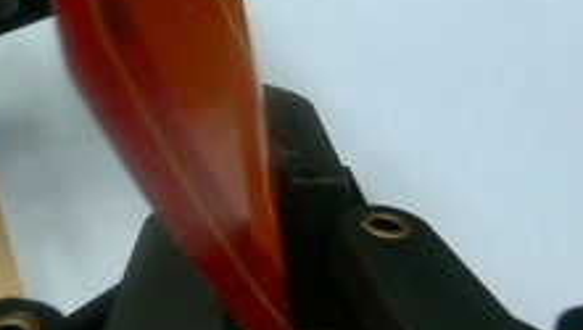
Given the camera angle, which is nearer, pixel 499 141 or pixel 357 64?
pixel 499 141

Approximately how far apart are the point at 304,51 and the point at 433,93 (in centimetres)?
10.6

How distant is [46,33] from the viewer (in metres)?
0.512

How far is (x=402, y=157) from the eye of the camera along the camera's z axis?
0.372m

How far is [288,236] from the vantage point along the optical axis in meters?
0.081

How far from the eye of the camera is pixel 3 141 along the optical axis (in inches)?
16.06

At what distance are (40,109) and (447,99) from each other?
302mm

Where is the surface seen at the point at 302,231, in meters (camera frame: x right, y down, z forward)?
(0.001, 0.009, 0.080)

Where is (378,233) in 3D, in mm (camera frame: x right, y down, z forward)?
(10, 8, 74)

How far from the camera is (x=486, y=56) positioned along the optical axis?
0.435 m

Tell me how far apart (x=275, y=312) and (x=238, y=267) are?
11 millimetres

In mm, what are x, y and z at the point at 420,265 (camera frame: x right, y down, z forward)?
(14, 11, 69)

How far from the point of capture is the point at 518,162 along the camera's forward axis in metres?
0.363

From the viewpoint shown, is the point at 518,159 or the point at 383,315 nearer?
the point at 383,315

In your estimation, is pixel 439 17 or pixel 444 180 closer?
pixel 444 180

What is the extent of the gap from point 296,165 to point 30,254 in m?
0.303

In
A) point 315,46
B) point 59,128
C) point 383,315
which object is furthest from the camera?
point 315,46

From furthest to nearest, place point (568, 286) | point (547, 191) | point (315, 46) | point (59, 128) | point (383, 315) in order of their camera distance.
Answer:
point (315, 46), point (59, 128), point (547, 191), point (568, 286), point (383, 315)

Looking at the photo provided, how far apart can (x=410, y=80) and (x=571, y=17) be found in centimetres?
14.0

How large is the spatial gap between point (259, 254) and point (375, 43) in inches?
16.06

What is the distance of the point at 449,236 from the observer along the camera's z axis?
1.080 feet

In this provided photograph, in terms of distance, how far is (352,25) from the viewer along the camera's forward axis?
1.563 ft

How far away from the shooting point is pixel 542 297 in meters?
0.302
